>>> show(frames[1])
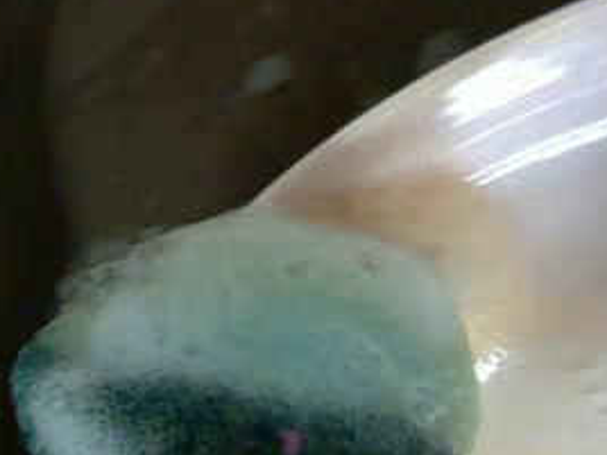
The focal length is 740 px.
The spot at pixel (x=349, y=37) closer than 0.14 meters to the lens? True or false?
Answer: true
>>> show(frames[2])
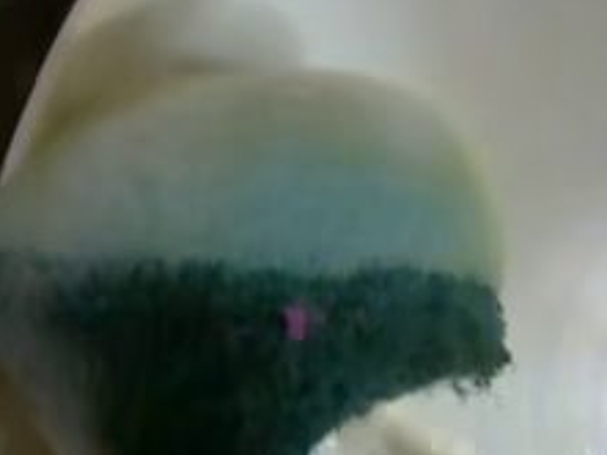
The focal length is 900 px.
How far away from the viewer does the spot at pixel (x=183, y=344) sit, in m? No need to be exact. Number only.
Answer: 0.07
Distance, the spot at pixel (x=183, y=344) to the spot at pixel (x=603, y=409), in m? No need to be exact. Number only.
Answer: 0.06
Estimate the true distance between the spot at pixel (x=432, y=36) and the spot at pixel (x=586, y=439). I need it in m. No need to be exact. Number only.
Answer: 0.05
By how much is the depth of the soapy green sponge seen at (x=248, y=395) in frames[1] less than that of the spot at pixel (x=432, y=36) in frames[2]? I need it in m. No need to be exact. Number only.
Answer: 0.03
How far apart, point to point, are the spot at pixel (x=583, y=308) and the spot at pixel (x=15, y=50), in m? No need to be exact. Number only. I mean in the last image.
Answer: 0.07
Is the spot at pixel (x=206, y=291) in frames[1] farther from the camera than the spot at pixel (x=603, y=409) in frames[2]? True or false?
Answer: false
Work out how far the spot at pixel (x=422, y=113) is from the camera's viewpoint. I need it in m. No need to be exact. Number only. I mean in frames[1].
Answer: 0.09
